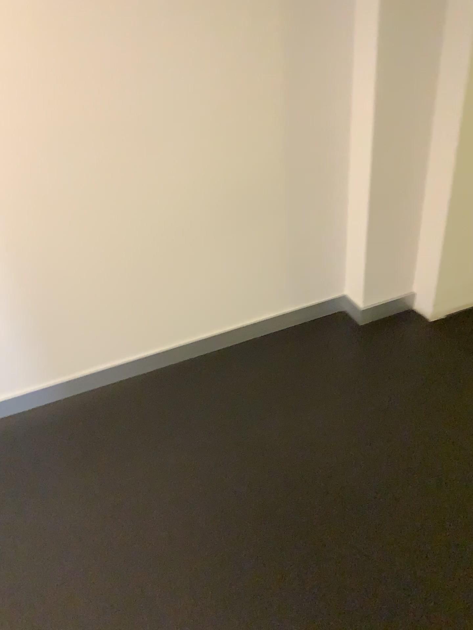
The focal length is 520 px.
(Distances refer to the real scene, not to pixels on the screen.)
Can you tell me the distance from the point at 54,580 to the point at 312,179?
153 cm

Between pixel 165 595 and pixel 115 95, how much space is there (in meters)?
1.40

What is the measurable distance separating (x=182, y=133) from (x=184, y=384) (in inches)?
36.3

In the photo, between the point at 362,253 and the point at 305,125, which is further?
the point at 362,253

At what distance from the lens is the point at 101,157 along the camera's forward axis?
1605 mm

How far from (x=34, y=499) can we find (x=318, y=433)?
940 millimetres

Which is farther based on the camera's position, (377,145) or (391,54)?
(377,145)

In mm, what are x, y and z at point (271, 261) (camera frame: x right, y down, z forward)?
(131, -205, 2045)

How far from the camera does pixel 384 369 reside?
1.99 m

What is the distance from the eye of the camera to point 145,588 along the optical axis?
4.58 ft

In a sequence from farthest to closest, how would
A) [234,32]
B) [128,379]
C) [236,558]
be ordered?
[128,379] > [234,32] > [236,558]

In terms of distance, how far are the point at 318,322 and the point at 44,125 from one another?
1310 mm

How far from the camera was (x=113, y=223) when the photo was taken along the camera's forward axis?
1.74 meters

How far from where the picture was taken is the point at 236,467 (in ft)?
5.52

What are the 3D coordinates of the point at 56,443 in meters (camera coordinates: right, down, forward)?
(-0.64, 0.46, 1.84)

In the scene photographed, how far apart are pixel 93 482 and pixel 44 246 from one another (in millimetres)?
780

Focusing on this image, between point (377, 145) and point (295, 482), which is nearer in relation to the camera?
point (295, 482)

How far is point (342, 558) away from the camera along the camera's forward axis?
1409mm

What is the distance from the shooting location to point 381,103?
1.72m

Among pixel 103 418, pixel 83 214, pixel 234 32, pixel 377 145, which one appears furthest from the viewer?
pixel 103 418

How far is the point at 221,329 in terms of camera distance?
213 centimetres

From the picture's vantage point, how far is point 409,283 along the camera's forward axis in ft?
7.20

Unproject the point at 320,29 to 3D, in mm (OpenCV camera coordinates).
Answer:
(258, -885, 1629)
